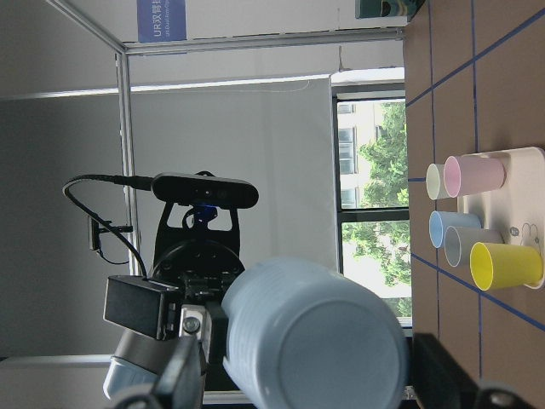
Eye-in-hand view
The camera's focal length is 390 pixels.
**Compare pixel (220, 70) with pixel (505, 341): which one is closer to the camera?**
pixel (505, 341)

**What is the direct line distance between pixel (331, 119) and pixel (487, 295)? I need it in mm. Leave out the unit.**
1524

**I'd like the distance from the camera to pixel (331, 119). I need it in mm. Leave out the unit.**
2168

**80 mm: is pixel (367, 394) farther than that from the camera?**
Yes

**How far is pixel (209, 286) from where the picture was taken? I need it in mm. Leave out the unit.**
243

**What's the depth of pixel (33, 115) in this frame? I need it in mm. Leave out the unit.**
2315

